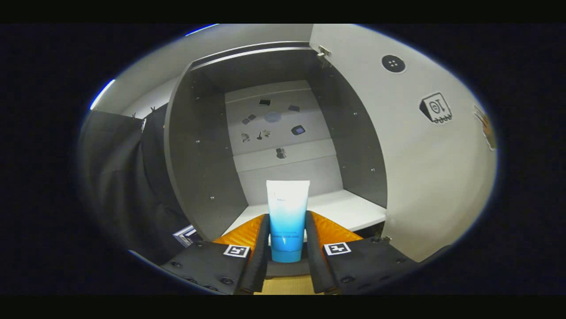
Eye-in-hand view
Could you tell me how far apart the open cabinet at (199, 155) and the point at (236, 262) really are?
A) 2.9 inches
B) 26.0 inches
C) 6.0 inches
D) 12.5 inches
D
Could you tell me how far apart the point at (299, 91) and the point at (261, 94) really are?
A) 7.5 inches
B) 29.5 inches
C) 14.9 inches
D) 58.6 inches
A
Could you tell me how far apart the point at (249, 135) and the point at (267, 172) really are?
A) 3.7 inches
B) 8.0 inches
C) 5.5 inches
B
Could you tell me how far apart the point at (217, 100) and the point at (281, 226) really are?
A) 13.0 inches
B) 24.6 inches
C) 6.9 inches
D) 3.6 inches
B
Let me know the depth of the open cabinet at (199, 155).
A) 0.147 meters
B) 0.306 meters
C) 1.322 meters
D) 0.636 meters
B
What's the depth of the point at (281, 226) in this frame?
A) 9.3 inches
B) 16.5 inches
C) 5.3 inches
C
